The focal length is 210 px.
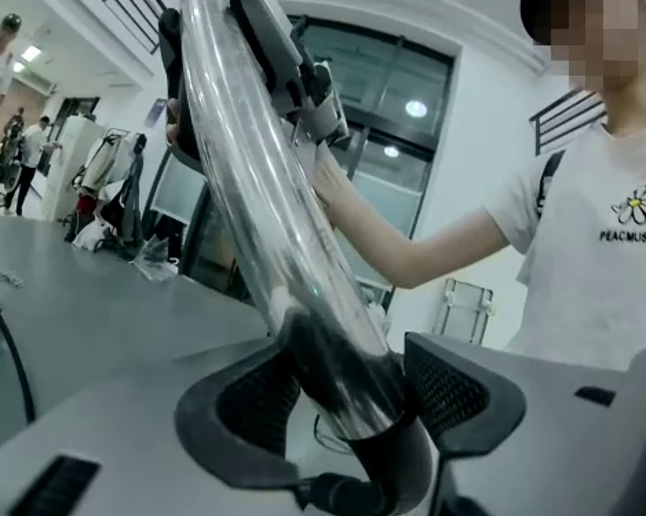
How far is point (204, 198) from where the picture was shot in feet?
7.982

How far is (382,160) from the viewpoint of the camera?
2.342m

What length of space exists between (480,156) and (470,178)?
340mm

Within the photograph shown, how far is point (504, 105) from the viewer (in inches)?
68.17

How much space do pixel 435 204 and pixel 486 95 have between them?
5.985 ft

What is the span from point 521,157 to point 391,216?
195.6 cm

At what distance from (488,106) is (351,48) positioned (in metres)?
2.202

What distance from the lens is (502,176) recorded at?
185.0cm

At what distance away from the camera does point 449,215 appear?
1.969m

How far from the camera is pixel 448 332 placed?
203.8 cm

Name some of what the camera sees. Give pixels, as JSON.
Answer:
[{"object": "black bend", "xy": [376, 485]}, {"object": "black length", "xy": [24, 385]}]

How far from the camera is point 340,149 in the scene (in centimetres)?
228.8

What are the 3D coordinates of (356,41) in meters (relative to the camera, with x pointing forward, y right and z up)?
(2.234, 0.407, 3.344)

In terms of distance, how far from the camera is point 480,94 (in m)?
1.766

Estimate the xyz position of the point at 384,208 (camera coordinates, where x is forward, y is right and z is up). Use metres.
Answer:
(2.388, 0.741, 0.595)

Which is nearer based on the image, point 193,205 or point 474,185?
point 474,185
